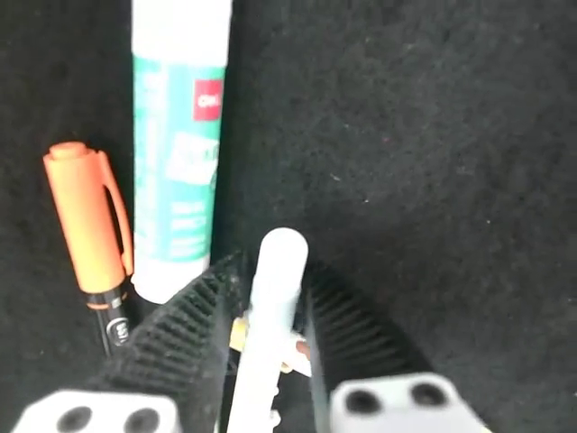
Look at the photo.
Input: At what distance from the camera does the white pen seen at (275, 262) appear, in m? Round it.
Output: 0.11 m
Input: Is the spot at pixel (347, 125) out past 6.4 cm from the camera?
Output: yes
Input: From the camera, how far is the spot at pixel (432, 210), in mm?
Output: 119 mm
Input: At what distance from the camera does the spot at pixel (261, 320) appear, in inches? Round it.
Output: 5 in
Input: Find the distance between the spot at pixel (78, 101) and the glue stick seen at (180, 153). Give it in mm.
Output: 37 mm
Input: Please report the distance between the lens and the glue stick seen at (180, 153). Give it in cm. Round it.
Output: 9 cm
